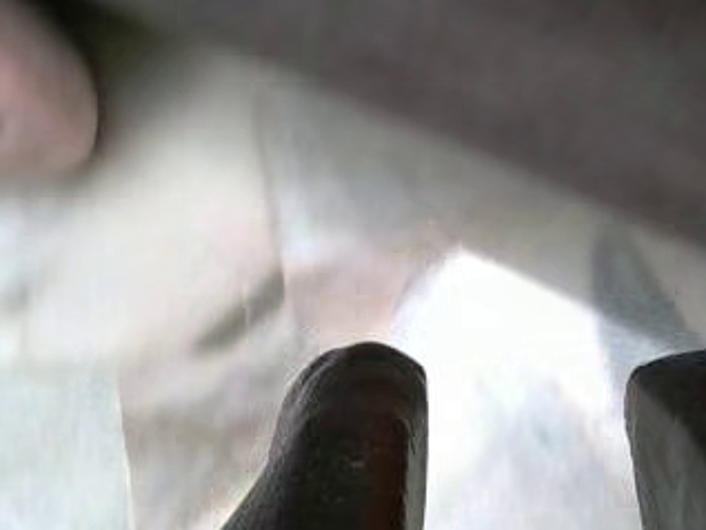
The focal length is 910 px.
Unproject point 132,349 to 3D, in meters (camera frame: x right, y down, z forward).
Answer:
(-0.178, 0.070, 0.765)

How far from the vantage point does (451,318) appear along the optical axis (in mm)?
668

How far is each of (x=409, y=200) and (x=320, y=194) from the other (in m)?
0.07

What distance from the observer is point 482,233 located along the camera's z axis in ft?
2.20

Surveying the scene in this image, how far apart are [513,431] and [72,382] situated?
1.230ft

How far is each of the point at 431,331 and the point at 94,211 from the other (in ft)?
1.06

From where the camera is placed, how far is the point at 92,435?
763 mm

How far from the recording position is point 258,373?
718mm

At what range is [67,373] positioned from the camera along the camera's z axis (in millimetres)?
783

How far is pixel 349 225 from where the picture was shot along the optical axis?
0.71 meters

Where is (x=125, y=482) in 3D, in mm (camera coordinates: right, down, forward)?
(-180, 175, 743)

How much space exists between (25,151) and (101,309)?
0.16 metres

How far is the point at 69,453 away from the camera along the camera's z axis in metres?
0.77

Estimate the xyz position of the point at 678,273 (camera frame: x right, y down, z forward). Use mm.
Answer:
(228, 6, 616)

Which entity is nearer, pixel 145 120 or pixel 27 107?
pixel 27 107

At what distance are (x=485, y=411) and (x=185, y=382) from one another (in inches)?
9.68

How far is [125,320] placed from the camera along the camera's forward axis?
77.4cm

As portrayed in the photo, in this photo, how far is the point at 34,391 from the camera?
0.79 m

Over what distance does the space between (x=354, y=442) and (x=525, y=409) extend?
23.02 inches
